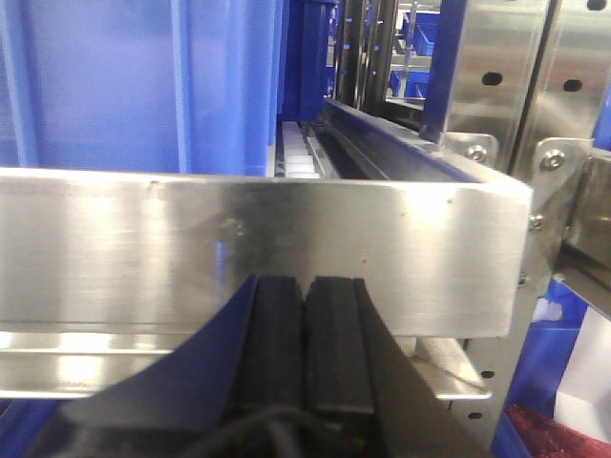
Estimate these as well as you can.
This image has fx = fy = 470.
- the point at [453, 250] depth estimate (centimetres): 19
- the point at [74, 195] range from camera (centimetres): 19
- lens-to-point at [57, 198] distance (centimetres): 19
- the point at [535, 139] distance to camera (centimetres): 31
